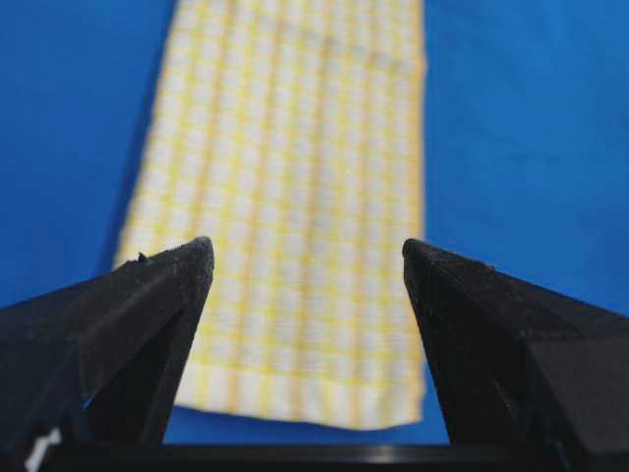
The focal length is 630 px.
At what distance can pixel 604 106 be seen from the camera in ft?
1.315

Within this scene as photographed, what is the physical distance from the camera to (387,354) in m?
0.284

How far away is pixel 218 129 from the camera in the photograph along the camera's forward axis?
0.298m

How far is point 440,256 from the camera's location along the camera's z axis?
0.442 ft

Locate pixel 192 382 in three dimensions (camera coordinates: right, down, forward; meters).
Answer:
(-0.045, 0.060, 0.250)

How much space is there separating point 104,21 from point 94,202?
3.85 inches

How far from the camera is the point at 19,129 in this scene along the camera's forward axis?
270 millimetres

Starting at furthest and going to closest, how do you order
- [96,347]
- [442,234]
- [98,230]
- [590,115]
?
[590,115]
[442,234]
[98,230]
[96,347]

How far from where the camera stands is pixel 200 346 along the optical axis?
10.11 inches

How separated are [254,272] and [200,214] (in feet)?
0.115

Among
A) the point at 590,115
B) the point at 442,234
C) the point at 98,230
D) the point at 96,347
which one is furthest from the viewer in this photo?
the point at 590,115

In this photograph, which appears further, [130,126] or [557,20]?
[557,20]

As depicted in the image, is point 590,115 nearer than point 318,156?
No

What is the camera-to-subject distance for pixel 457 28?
15.11 inches

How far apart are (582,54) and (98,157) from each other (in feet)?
1.051

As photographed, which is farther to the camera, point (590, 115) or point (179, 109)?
point (590, 115)

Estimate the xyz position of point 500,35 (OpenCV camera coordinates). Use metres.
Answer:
(0.125, -0.124, 0.394)

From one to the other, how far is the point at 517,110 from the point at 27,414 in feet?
1.171

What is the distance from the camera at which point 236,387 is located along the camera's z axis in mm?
256

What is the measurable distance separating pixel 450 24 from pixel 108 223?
24.3 cm

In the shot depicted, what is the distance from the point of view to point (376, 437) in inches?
10.81

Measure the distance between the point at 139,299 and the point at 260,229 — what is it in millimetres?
185

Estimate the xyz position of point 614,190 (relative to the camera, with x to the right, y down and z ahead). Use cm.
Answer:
(18.7, -2.5, 37.5)
